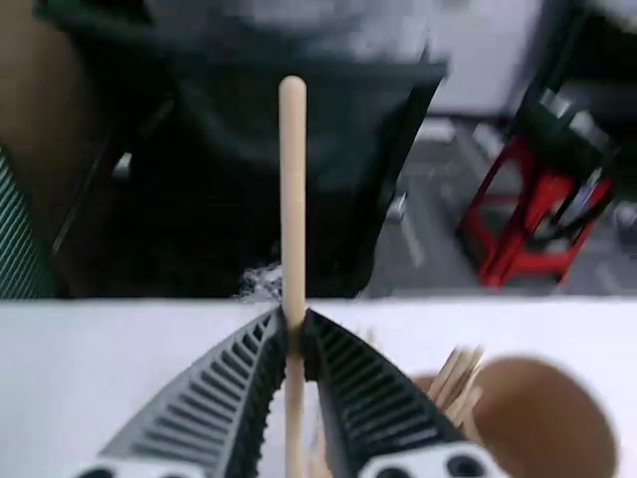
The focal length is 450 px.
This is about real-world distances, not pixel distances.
Kindly provide the distance between point (593, 278) and point (562, 315). Reply in plain English.
131.8 cm
quick q: point (562, 315) under 90 cm from the cam? Yes or no?
yes
Which is further off, point (353, 182) or point (494, 409)? Reply in plain English.
Point (353, 182), by depth.
I'd like the distance from the camera to point (607, 154). Reply in plain English.
Somewhere near 124.3 cm.
Identify the one closer to the camera: point (351, 239) or point (537, 124). Reply in plain English.
It's point (351, 239).
Point (593, 278) is how far from the camera? Reply in plain English.
It's about 155.1 cm away.
